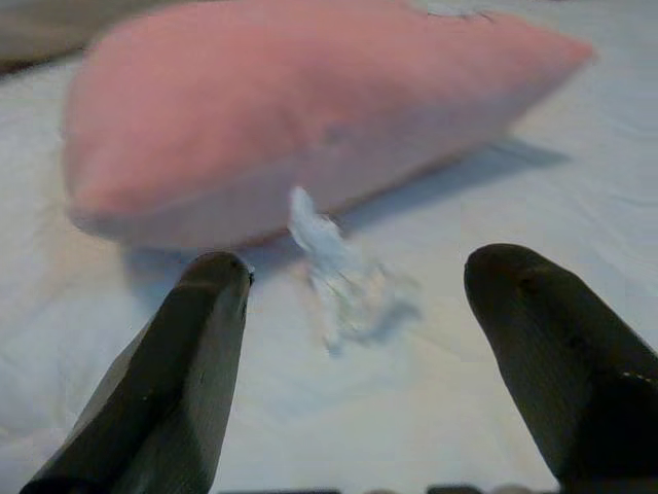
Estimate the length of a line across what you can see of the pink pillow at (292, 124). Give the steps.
Actual size ≈ 31.8 cm
Edge pixels: (65, 124), (510, 124)
Size in pixels = 510 − 65 = 445 px
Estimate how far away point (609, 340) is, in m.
0.063
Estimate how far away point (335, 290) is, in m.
0.280
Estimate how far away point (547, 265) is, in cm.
8.5
